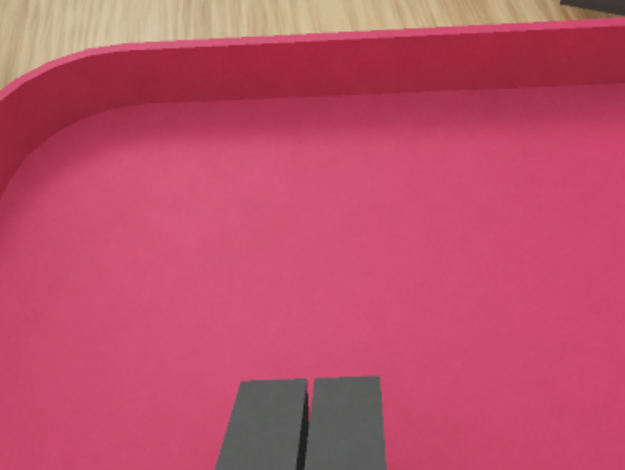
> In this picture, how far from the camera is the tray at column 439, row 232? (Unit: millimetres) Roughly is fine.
Roughly 182 millimetres.
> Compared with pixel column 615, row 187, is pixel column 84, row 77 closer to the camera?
No.
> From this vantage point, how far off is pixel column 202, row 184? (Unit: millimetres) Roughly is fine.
About 205 millimetres.
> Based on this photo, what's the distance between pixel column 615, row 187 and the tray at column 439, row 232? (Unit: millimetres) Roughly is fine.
About 45 millimetres apart.
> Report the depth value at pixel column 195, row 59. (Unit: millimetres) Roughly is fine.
The depth is 217 millimetres.
